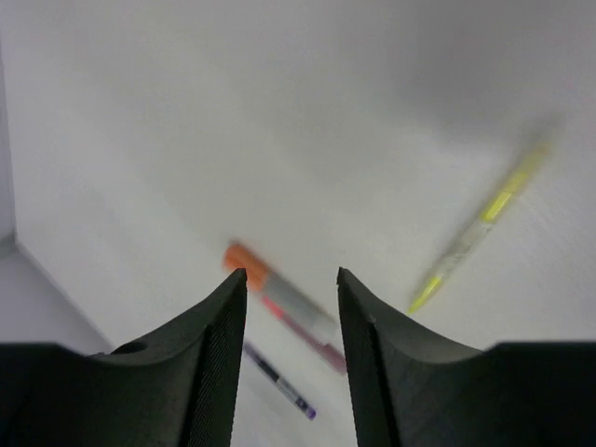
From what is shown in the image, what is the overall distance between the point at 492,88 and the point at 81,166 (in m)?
0.424

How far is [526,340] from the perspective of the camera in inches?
8.64

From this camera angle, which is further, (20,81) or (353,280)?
(20,81)

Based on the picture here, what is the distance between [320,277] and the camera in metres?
0.291

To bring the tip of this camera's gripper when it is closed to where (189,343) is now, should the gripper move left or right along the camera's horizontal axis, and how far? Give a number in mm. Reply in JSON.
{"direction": "left", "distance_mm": 20}

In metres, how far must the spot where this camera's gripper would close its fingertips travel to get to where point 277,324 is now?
0.224

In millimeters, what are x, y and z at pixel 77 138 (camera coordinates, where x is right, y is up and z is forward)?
(-237, 93, 392)

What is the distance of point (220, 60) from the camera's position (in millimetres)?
239

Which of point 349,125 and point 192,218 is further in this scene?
point 192,218

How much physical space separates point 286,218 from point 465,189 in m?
0.130

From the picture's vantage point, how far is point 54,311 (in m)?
0.742

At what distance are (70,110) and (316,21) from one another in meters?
0.304

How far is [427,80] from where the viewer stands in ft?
0.586

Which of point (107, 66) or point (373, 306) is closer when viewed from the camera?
point (373, 306)

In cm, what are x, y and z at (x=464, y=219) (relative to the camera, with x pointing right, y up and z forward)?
(9.4, 0.3, 20.4)

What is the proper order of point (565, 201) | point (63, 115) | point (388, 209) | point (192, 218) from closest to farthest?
point (565, 201), point (388, 209), point (192, 218), point (63, 115)

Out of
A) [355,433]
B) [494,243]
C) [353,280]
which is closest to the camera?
[355,433]

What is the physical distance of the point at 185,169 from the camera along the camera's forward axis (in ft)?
1.034

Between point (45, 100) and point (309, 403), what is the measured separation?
44.1 cm

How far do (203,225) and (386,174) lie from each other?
19.2cm

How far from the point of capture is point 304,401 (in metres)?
0.405

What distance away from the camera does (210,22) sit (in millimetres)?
229

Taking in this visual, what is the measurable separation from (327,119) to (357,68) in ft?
0.115

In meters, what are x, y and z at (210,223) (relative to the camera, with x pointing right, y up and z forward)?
(-0.078, 0.000, 0.335)

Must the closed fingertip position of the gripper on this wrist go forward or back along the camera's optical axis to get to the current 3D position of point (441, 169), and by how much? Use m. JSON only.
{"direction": "forward", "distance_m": 0.047}

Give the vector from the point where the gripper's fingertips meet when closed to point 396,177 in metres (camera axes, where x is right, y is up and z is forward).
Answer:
(0.060, 0.048, 0.064)

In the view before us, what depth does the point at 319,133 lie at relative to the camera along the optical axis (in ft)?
0.743
